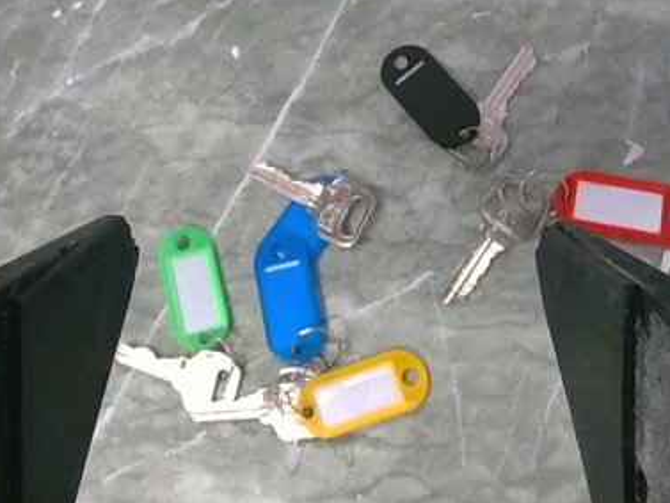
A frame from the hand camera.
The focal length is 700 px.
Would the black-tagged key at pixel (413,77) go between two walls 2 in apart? Yes
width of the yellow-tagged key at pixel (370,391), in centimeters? Roughly 2.2 cm
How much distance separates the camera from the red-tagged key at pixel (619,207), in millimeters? Roughly 248 mm
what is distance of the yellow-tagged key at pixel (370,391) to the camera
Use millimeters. Roughly 251 mm
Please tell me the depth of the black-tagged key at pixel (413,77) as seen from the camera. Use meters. Roughly 0.277 m
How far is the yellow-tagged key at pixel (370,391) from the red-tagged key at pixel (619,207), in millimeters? Roughly 111 mm
